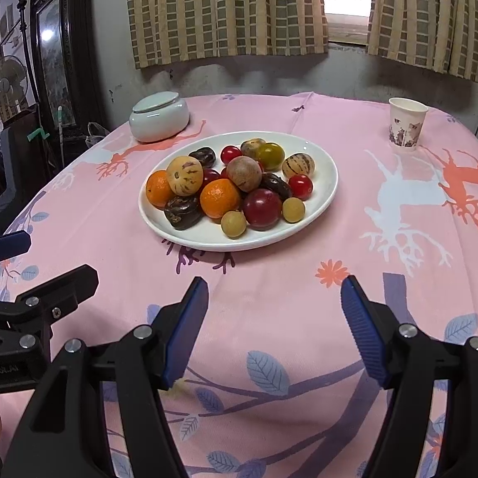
Q1. how wide is the orange at pixel (x=220, y=196), more than 2 cm?
A1. Yes

Q2. Which has the larger depth value, the small round tan fruit at pixel (x=234, y=223) or the paper cup?
A2. The paper cup

